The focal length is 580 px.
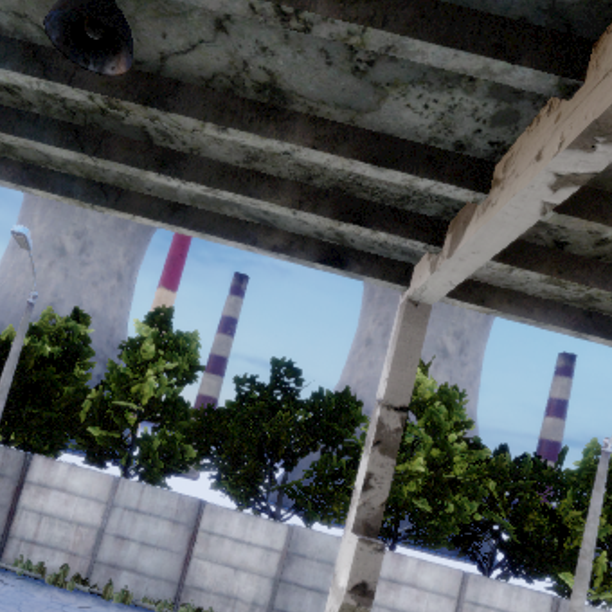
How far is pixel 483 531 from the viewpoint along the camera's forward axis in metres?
24.8

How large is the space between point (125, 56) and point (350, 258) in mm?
3657

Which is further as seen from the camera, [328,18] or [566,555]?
[566,555]

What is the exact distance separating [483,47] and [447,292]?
117 inches

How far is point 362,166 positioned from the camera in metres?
5.01

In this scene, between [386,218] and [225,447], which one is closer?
[386,218]

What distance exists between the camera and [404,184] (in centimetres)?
511

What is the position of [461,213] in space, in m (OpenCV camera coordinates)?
(1.39, -0.79, 5.66)

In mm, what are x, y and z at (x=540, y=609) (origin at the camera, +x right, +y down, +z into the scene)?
(7732, 10150, 18772)

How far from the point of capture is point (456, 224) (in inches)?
226

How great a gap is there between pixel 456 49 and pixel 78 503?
18.3 m

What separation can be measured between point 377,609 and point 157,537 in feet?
25.1

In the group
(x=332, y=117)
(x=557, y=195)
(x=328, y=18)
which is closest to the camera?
(x=328, y=18)

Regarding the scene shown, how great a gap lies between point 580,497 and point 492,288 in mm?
20618

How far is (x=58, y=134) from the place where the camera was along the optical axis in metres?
5.78

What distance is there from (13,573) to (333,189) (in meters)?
17.1

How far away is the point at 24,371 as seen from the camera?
20.4 metres

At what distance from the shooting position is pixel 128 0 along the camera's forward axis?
4317 mm

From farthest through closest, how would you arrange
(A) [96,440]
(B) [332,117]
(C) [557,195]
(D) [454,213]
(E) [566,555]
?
(E) [566,555]
(A) [96,440]
(D) [454,213]
(B) [332,117]
(C) [557,195]

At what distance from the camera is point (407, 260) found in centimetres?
693

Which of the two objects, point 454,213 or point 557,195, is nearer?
point 557,195

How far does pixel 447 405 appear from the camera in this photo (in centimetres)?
2449

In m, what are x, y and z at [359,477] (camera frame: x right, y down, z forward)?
(0.59, 2.00, 6.50)
